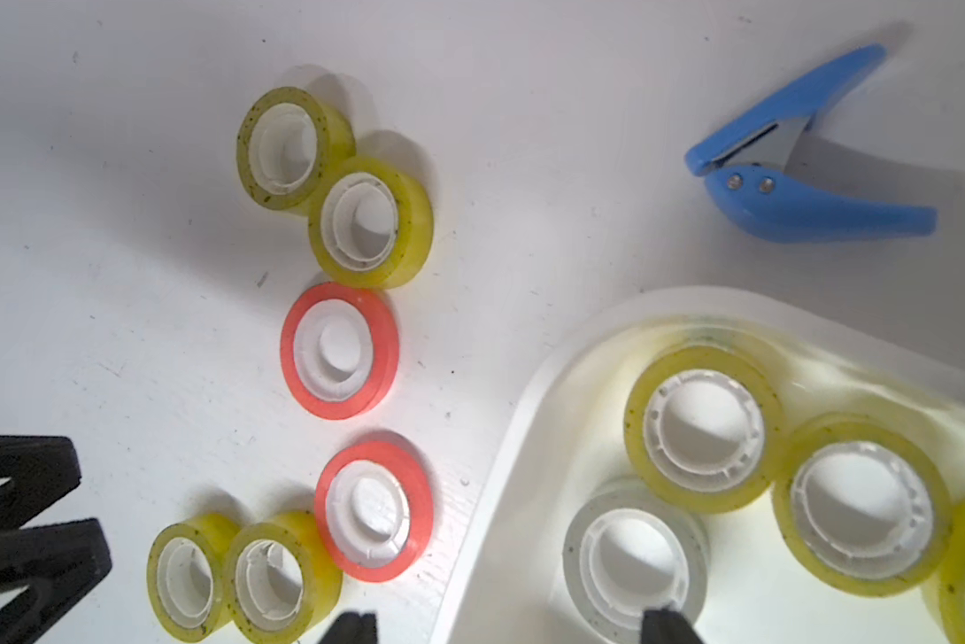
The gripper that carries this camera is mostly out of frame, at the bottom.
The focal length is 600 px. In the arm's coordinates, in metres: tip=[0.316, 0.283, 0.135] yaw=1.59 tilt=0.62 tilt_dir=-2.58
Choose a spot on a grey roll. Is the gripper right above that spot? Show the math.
Grey roll: pixel (634, 565)
Where the gripper would land: (619, 480)
Error right in the image ≈ 0.003 m
Error up in the image ≈ -0.029 m
Image right, in the arm's axes = (cos(yaw), sin(yaw)) = (cos(1.59), sin(1.59)) = (-0.019, 1.000)
Image up, in the arm's axes = (-sin(yaw), cos(yaw)) = (-1.000, -0.019)
Move = error right × image right + error up × image up = 0.003 × (-0.019, 1.000) + (-0.029) × (-1.000, -0.019) = (0.029, 0.004) m
Goal = tip + move = (0.316, 0.283) + (0.029, 0.004) = (0.345, 0.287) m
Length of the move = √(0.029² + 0.004²) = 0.029 m
Lined up (within 0.02 m)? 0.029 ≥ 0.02, so no
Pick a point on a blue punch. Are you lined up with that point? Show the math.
Blue punch: pixel (809, 208)
Where the gripper would land: (619, 480)
Error right in the image ≈ 0.058 m
Error up in the image ≈ 0.081 m
Image right, in the arm's axes = (cos(yaw), sin(yaw)) = (cos(1.59), sin(1.59)) = (-0.019, 1.000)
Image up, in the arm's axes = (-sin(yaw), cos(yaw)) = (-1.000, -0.019)
Move = error right × image right + error up × image up = 0.058 × (-0.019, 1.000) + 0.081 × (-1.000, -0.019) = (-0.082, 0.056) m
Goal = tip + move = (0.316, 0.283) + (-0.082, 0.056) = (0.234, 0.339) m
Length of the move = √((-0.082)² + 0.056²) = 0.099 m
Lined up (within 0.02 m)? 0.099 ≥ 0.02, so no
